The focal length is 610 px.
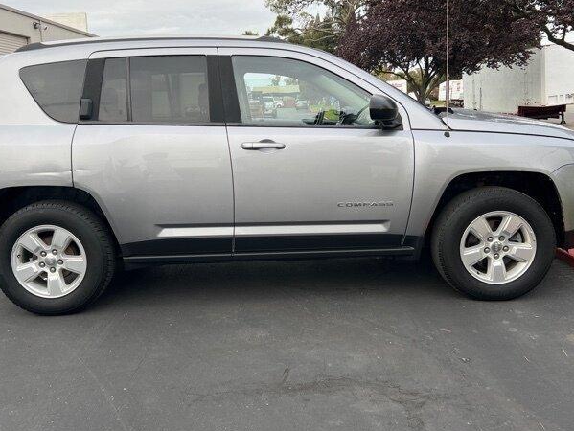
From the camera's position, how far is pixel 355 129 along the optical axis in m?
4.33

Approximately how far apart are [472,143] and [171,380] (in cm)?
260

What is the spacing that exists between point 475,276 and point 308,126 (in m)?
1.62

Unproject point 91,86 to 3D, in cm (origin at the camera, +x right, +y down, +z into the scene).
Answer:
(-139, -92, 432)

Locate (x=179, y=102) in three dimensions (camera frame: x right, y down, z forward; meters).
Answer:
(-0.76, -0.80, 4.32)

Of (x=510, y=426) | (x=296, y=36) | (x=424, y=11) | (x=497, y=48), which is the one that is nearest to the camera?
(x=510, y=426)

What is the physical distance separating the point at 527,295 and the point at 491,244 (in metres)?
0.55

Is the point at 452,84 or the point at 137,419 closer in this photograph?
the point at 137,419

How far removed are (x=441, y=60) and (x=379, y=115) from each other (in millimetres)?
22967

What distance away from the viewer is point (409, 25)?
62.4 ft

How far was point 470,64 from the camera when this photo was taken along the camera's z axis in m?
23.4

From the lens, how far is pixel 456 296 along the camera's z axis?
4674 mm

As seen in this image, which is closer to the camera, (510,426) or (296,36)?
(510,426)

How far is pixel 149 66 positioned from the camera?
4373 millimetres

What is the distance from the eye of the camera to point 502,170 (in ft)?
14.5

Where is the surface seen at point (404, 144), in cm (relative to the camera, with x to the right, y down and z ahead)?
(82, -50, 432)

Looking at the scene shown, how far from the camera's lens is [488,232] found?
445 cm

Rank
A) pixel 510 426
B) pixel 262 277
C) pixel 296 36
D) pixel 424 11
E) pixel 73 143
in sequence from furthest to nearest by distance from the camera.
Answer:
pixel 296 36
pixel 424 11
pixel 262 277
pixel 73 143
pixel 510 426

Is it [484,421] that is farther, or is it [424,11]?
[424,11]

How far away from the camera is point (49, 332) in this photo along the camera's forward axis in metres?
4.13

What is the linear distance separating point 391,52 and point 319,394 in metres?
29.4

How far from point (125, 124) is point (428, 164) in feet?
7.03

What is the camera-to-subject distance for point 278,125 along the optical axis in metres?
4.31
